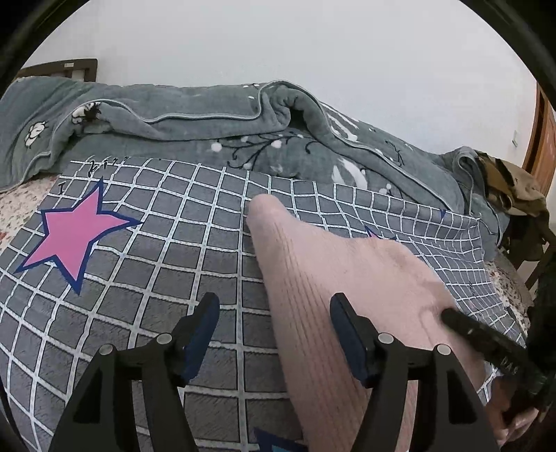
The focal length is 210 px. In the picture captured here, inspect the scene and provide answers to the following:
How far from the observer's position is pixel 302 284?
0.482ft

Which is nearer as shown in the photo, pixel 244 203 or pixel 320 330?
pixel 320 330

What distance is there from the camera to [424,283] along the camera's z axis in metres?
0.191

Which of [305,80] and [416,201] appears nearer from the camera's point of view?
[416,201]

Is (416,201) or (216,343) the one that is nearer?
(216,343)

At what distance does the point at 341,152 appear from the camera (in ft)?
1.333

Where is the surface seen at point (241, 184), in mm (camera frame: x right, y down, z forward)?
(-54, -94, 340)

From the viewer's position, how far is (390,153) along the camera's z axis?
0.450m

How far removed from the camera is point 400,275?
0.663ft

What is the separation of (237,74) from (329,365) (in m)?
0.838

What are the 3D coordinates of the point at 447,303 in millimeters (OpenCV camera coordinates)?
(178, 63, 160)

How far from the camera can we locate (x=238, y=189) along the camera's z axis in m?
0.332

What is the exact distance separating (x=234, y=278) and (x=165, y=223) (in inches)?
4.56

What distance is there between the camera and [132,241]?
7.94 inches

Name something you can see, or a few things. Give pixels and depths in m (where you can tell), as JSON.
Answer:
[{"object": "checked bedspread", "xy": [139, 278], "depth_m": 0.172}, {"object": "pink ribbed garment", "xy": [348, 278]}]

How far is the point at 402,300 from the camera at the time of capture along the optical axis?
16.5 centimetres

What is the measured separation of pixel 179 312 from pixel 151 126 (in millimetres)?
335

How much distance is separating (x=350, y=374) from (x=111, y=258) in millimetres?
230
